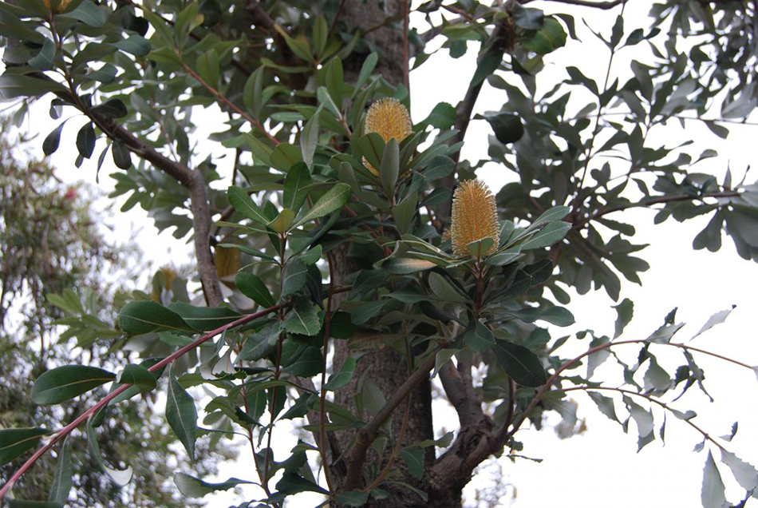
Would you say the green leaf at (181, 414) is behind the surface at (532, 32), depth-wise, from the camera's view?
No.

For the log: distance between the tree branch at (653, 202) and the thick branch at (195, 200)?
~750 mm.

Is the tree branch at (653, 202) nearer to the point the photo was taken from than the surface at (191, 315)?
No.

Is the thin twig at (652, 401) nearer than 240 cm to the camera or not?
Yes.

